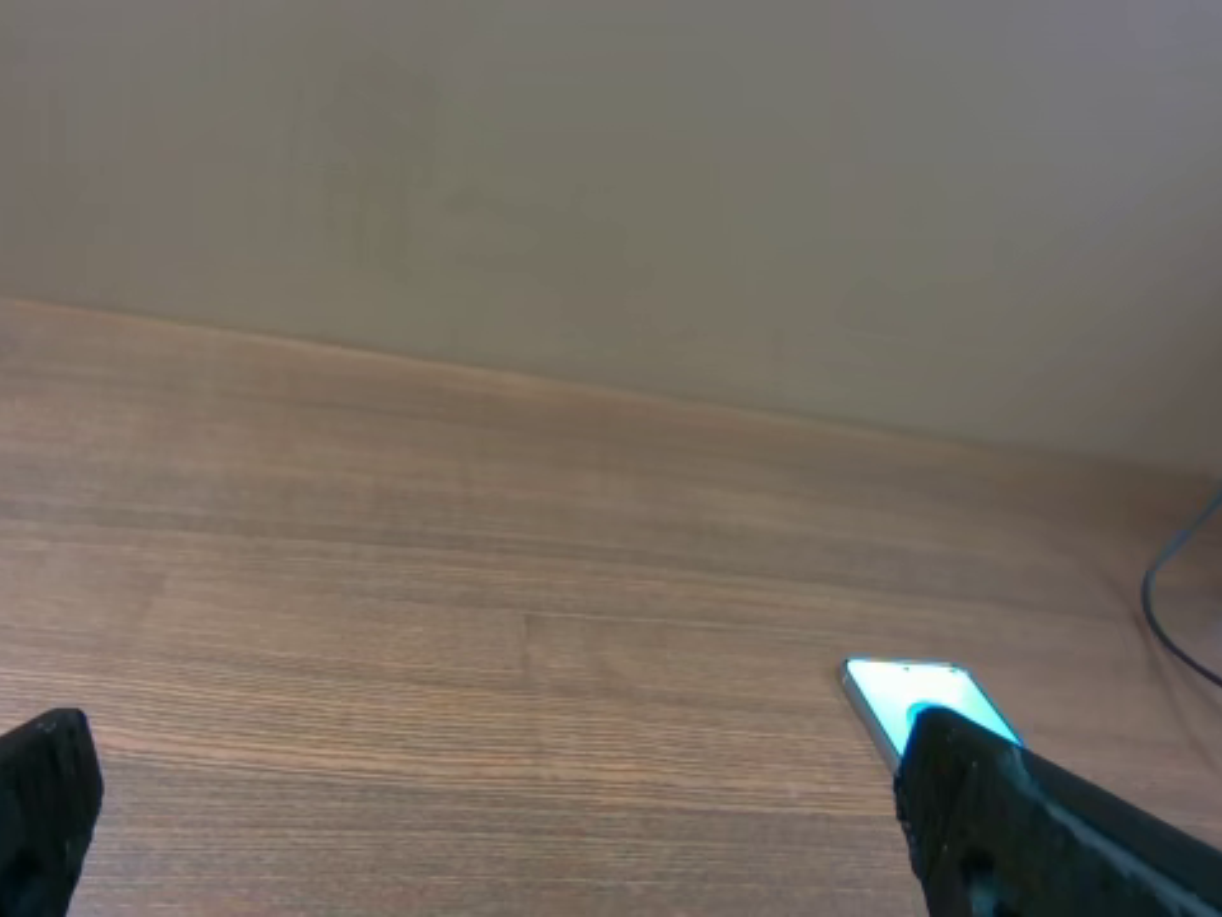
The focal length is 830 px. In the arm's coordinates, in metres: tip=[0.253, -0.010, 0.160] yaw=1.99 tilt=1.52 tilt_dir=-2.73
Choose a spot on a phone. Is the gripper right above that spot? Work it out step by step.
Phone: pixel (892, 686)
Where the gripper would land: below the picture
Error right in the picture ≈ 0.222 m
Error up in the picture ≈ 0.222 m
Picture right, in the arm's axes = (cos(yaw), sin(yaw)) = (cos(1.99), sin(1.99)) = (-0.407, 0.913)
Picture up, in the arm's axes = (-sin(yaw), cos(yaw)) = (-0.913, -0.407)
Move = error right * picture right + error up * picture up = 0.222 * (-0.407, 0.913) + 0.222 * (-0.913, -0.407) = (-0.293, 0.112) m
Goal = tip + move = (0.253, -0.010) + (-0.293, 0.112) = (-0.040, 0.102) m
Distance to move = sqrt((-0.293)^2 + 0.112^2) = 0.314 m
Lined up (within 0.02 m)? 0.314 >= 0.02, so no
